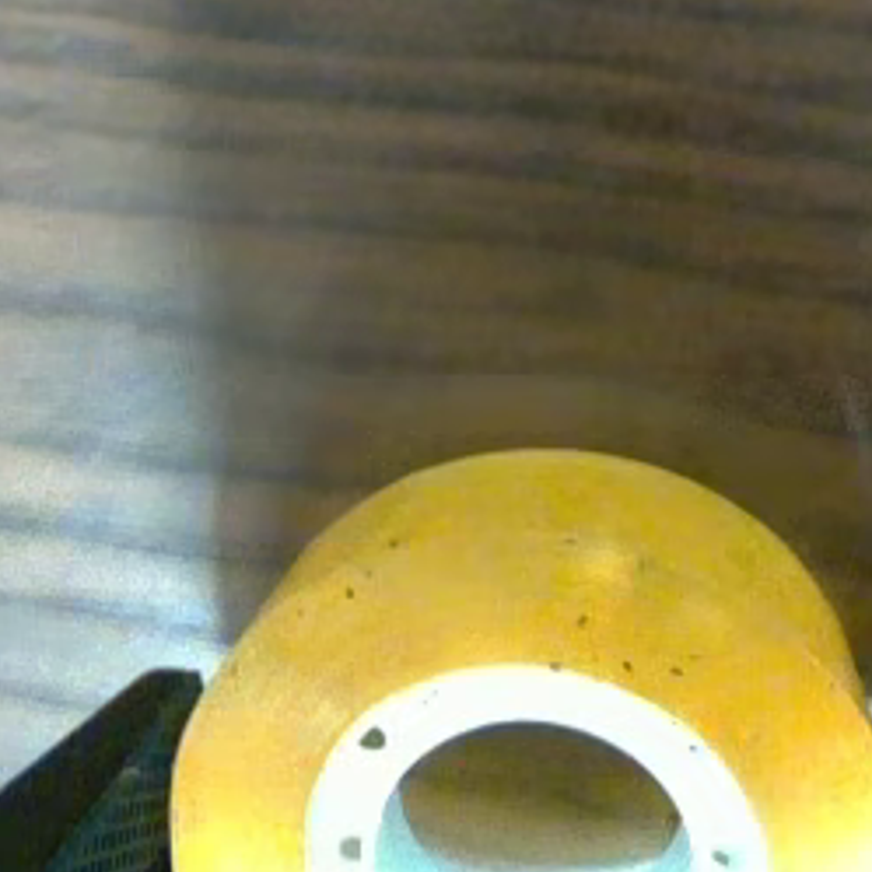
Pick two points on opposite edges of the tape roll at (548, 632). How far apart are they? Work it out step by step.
Real size ≈ 4.5 cm
Opposite edges: (201, 707), (863, 707)
Apparent size = 863 − 201 = 662 px
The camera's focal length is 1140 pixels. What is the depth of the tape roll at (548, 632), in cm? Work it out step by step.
Depth = focal length × real size ÷ apparent size = 1140 × 4.5 ÷ 662 = 7.7 cm
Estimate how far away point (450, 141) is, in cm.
8.8
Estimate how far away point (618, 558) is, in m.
0.075
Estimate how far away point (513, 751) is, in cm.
10.1
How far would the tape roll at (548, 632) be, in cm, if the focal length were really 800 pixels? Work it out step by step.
Depth = focal length × real size ÷ apparent size = 800 × 4.5 ÷ 662 = 5.4 cm
